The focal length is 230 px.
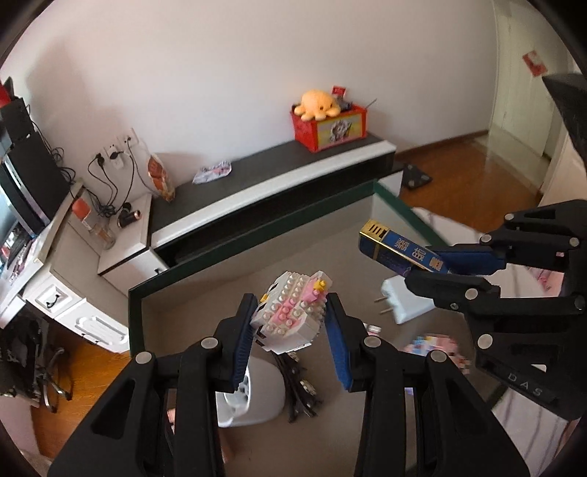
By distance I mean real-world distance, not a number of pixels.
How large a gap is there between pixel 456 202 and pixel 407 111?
723 millimetres

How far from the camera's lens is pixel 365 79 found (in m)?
1.000

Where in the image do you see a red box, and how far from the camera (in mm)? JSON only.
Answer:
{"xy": [330, 128], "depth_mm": 930}

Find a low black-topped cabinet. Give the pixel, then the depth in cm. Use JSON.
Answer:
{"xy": [279, 173], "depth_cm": 91.6}

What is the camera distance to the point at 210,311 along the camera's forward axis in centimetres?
21.2

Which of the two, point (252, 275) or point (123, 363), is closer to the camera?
point (252, 275)

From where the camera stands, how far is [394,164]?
105.1 cm

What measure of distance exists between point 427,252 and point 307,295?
3.09 inches

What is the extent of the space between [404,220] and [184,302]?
0.239 m

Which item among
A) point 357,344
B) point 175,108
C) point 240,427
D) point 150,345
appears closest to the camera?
point 357,344

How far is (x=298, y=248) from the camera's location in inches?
9.33

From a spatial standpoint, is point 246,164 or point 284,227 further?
point 246,164

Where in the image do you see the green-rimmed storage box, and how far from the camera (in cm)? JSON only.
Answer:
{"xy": [235, 250], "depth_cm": 20.4}

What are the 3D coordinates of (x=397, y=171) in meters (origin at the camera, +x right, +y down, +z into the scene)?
(0.563, -0.362, 1.031)

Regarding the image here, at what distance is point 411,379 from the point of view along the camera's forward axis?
0.060 meters

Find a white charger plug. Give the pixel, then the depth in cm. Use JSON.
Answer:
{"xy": [404, 301], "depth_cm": 16.6}

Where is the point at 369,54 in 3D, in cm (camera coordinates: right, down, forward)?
(45.6, -105.5, 88.9)

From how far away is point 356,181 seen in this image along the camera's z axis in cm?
100.2

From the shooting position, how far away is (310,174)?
87.9cm

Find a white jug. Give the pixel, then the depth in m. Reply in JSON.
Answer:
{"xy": [253, 396], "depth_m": 0.119}

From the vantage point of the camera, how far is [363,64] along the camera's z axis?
3.042 ft

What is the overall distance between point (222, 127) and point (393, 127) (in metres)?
1.148
